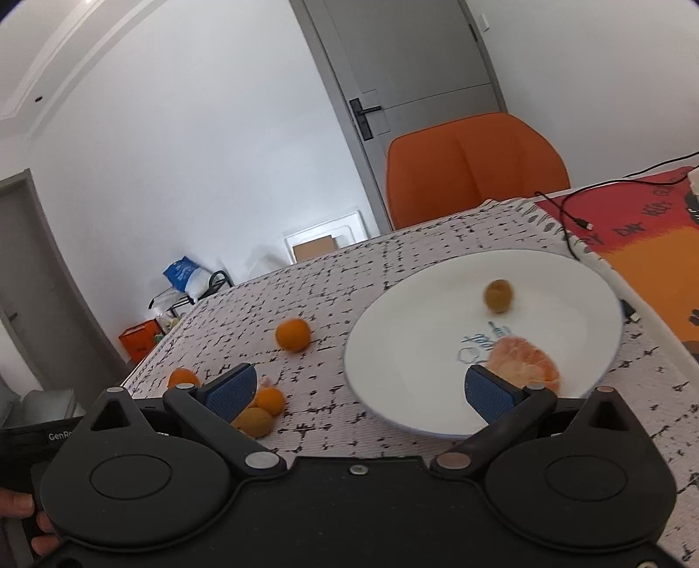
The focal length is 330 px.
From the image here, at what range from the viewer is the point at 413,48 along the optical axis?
1324 millimetres

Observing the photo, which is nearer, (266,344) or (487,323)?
(487,323)

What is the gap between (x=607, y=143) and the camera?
28.49 inches

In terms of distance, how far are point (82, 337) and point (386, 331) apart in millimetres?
2804

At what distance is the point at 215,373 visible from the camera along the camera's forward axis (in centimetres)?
34.8

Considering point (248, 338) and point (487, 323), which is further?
point (248, 338)

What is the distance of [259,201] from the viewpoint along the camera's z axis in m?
1.764

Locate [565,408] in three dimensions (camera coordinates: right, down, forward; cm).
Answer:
(5.8, 3.4, 7.4)

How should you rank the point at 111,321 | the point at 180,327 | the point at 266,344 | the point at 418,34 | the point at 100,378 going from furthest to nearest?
the point at 111,321
the point at 100,378
the point at 418,34
the point at 180,327
the point at 266,344

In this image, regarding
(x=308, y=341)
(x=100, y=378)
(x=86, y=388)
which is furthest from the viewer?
(x=100, y=378)

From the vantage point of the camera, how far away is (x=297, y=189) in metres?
1.724

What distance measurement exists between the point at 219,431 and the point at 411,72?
176.7cm

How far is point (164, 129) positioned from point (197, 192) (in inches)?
18.96

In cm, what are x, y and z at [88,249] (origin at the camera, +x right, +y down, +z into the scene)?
(-216.6, -31.3, 192.8)

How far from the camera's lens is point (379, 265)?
0.450m

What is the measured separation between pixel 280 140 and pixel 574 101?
4.677 feet

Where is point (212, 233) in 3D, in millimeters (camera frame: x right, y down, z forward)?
(-911, -338, 1867)

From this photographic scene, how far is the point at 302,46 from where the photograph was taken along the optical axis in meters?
1.351

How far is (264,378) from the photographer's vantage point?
287 millimetres

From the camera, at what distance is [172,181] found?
1.715m

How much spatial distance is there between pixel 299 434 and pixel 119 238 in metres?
2.419

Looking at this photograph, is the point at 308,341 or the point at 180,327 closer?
the point at 308,341

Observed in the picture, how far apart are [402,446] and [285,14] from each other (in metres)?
1.948
